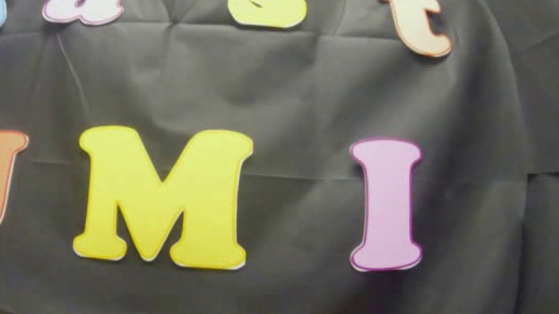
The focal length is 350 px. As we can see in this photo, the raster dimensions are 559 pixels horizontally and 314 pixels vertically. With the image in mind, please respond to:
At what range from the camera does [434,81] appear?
32.82 inches

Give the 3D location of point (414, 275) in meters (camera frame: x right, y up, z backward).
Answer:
(0.324, -0.283, -0.734)

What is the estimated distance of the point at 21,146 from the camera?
2.131 feet

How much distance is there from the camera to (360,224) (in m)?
0.719

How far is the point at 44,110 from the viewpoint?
68.0 centimetres

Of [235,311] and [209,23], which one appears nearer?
[235,311]

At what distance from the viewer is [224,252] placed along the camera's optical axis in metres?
0.677

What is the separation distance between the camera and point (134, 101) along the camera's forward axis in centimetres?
71.5

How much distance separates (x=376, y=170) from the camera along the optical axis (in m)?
0.749

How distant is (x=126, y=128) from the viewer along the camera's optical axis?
0.698 metres

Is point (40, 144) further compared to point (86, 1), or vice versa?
point (86, 1)

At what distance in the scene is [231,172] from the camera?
27.97 inches

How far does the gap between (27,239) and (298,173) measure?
612mm

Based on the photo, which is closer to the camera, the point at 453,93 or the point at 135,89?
the point at 135,89

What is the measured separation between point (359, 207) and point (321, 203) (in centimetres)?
8.2

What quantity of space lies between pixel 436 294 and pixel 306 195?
1.411ft

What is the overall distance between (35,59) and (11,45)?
110 mm

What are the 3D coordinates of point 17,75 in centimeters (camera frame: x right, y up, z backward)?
(-61.3, 26.5, -68.4)

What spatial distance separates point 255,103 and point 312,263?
15.57 inches

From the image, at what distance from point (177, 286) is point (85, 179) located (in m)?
0.324

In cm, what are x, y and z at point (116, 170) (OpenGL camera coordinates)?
(-33.0, -2.3, -67.6)
